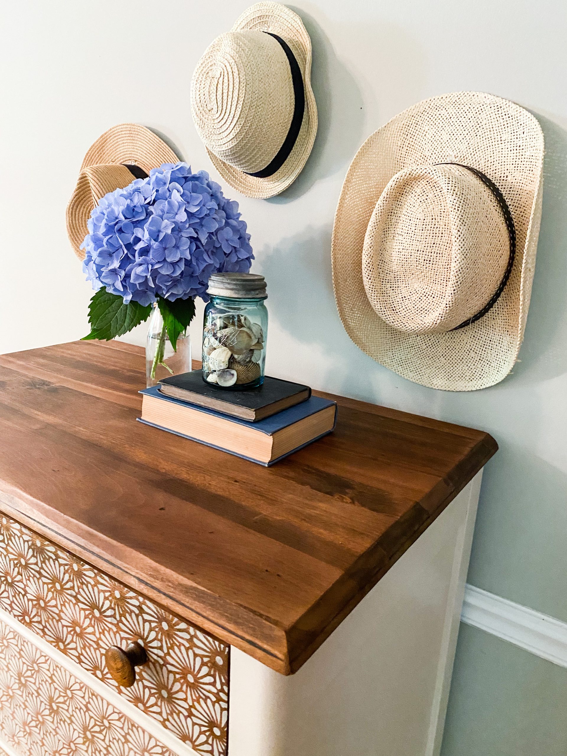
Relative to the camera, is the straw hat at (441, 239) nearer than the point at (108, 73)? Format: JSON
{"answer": true}
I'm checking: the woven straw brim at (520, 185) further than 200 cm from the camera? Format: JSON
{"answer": false}
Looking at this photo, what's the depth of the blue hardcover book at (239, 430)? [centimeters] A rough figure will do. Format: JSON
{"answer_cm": 90}
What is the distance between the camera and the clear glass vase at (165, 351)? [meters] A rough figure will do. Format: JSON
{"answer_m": 1.10}
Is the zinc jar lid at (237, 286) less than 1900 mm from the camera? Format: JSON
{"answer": true}
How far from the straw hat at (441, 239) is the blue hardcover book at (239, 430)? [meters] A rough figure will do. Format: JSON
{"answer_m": 0.33}
